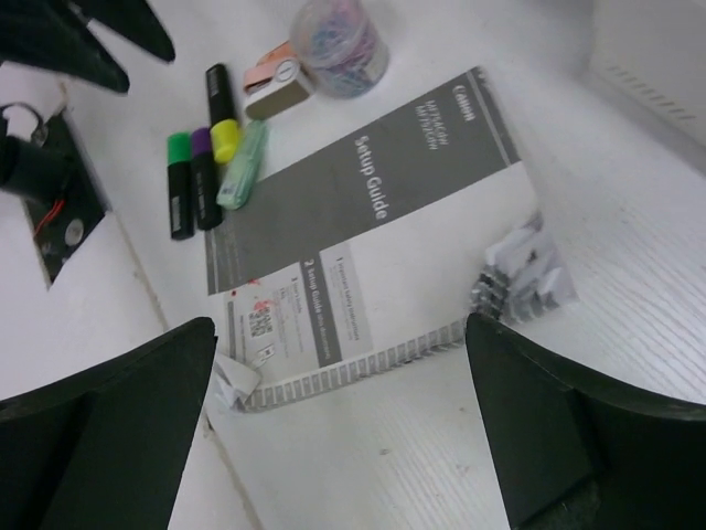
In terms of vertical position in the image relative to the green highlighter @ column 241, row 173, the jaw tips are further down.
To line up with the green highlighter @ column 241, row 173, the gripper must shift left.
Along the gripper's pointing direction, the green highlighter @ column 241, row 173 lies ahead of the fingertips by 21.6 centimeters.
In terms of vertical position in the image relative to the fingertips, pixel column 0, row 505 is further down.
